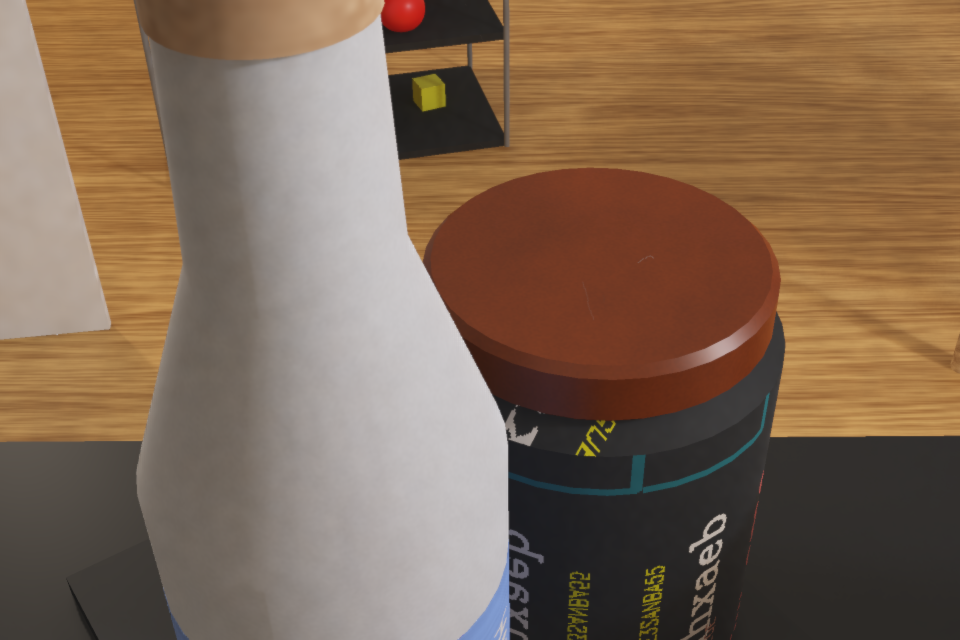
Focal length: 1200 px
Prompt: How far away does the jar near (620, 393) sit from the point where this was shot? Spell it out.
Response: twenty-four centimetres

Prompt: Say the depth of the spot at pixel (496, 625). Spell it out.
Response: twenty-one centimetres

Prompt: How far is the spot at pixel (352, 209) to the jar near (620, 393)? Spell it out.
Response: ten centimetres

Prompt: how much further back is the spot at pixel (133, 584) compared to the spot at pixel (544, 629)
Spell it out.
Response: five centimetres

Prompt: Let me know the depth of the spot at pixel (352, 209). Spell it out.
Response: fifteen centimetres

Prompt: Estimate, in the real 3D scene, the distance from the spot at pixel (544, 629) to the spot at pixel (196, 565). Spell it out.
Response: thirteen centimetres

Prompt: How far does the spot at pixel (785, 298) sit from the spot at pixel (607, 632)? Spell it out.
Response: one hundred thirty-seven centimetres

